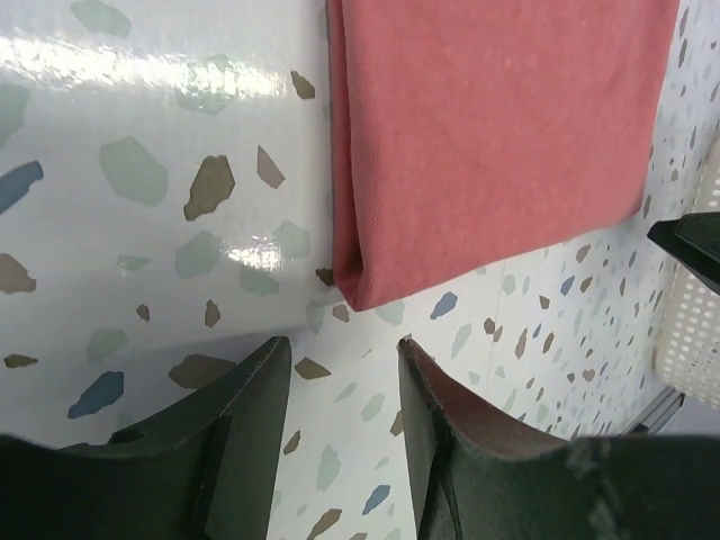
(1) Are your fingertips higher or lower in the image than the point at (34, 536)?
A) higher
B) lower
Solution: A
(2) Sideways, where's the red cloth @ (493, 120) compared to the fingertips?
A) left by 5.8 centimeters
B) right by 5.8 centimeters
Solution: B
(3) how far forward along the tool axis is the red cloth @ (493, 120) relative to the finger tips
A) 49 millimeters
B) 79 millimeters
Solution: B
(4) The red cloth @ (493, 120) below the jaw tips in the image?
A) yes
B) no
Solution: B
